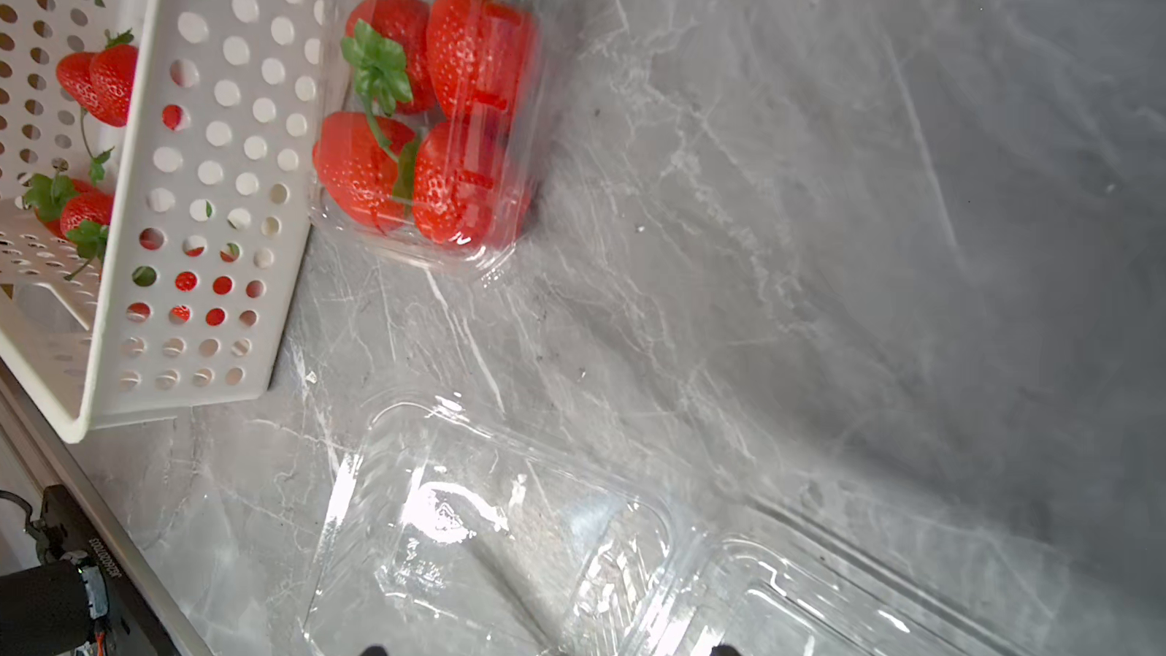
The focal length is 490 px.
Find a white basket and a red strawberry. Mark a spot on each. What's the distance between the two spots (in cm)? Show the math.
White basket: pixel (224, 30), depth ≈ 18.1 cm
Red strawberry: pixel (482, 36), depth ≈ 15.2 cm
Offset in the image plane ≈ 10.2 cm
Depth offset = 18.1 - 15.2 = 2.9 cm
Distance = sqrt(offset in the image plane^2 + depth offset^2) = sqrt(10.2^2 + 2.9^2) = 10.6 cm
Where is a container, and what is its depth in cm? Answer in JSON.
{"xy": [424, 185], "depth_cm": 16.5}
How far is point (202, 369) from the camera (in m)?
0.237
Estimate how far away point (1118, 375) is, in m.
0.118
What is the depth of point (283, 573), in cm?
27.5
